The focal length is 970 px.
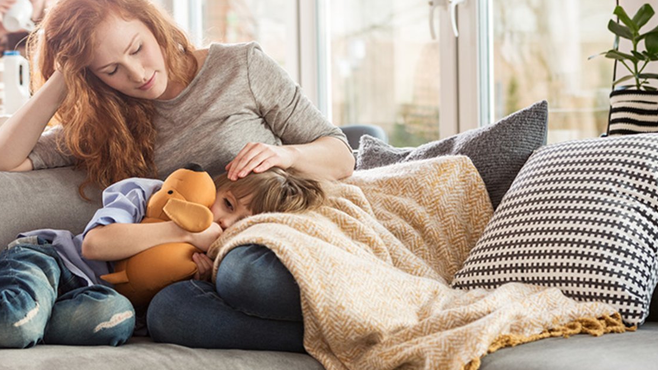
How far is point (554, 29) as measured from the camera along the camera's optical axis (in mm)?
3150

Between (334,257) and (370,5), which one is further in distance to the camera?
(370,5)

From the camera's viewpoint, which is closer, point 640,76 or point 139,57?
point 139,57

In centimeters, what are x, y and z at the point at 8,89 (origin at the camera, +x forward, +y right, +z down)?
(291, -95, -28)

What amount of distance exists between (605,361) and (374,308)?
0.38 m

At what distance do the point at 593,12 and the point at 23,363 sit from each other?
217 centimetres

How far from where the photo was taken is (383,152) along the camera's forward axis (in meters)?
2.33

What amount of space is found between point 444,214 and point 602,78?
1207mm

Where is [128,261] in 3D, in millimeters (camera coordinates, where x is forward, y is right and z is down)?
(1834, -378, 144)

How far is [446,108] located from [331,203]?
5.28ft

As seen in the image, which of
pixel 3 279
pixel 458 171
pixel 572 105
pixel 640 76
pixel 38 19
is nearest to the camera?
pixel 3 279

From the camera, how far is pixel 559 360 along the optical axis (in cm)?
145

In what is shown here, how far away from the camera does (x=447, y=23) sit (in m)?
3.48

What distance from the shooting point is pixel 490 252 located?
186 cm

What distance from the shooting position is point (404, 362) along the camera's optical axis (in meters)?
1.52

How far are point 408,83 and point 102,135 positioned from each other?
187 cm

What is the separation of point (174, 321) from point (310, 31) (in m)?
2.98

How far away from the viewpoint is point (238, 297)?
5.41 feet

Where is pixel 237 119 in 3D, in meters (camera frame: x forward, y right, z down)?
(2.19, -0.21, -0.15)

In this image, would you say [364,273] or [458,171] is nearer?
[364,273]

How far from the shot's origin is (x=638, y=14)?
8.25ft

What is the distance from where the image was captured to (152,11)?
7.13ft

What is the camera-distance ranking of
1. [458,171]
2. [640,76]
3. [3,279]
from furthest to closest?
[640,76], [458,171], [3,279]
